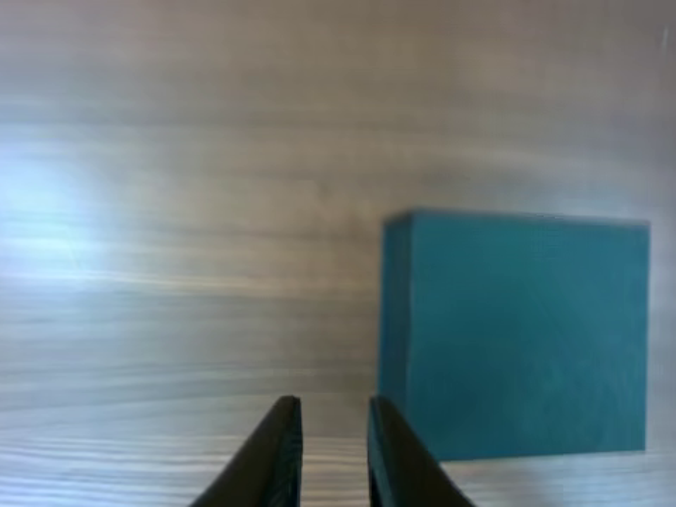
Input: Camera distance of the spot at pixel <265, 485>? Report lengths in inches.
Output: Approximately 2.4 inches
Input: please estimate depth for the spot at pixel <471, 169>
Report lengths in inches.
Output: Approximately 17.1 inches
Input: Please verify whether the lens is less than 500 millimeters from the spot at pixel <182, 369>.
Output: Yep
